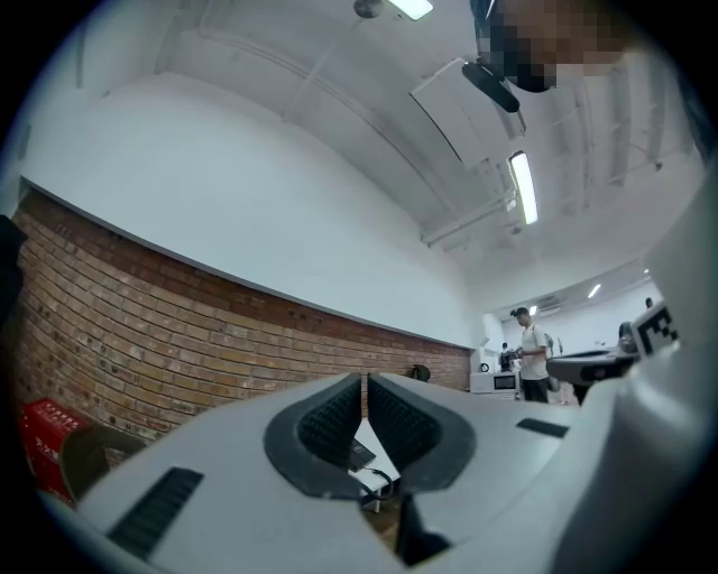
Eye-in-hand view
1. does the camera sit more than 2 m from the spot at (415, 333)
No
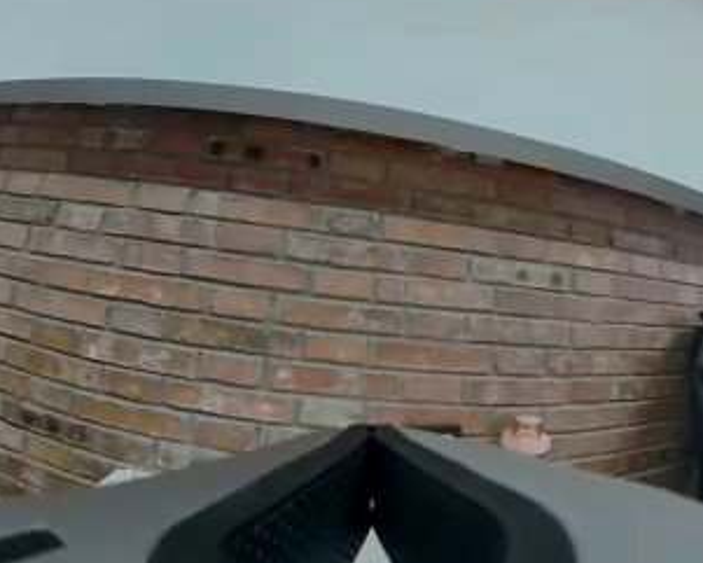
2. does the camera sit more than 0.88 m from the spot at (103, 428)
No
